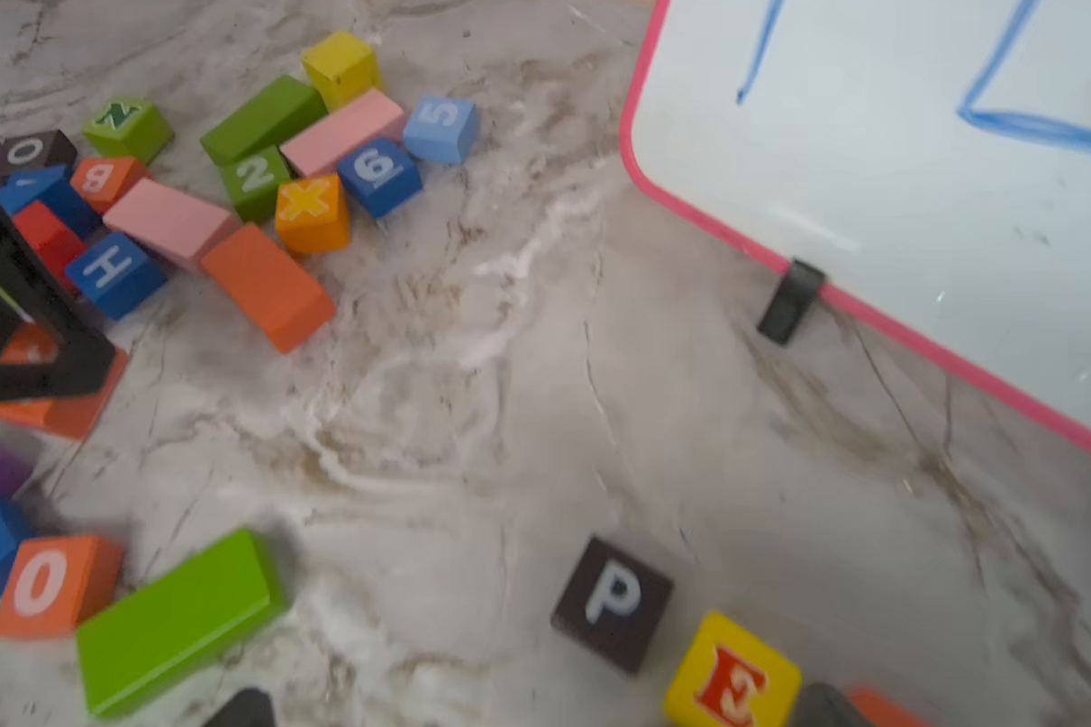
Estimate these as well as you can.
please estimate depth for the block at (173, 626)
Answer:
0.20 m
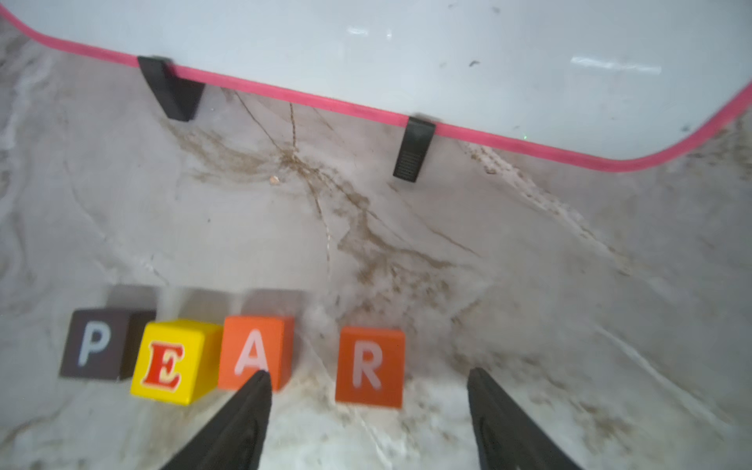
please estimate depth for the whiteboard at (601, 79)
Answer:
0.10 m
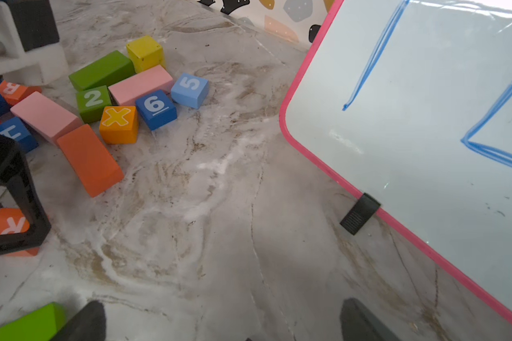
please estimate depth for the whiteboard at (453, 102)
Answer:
0.16 m
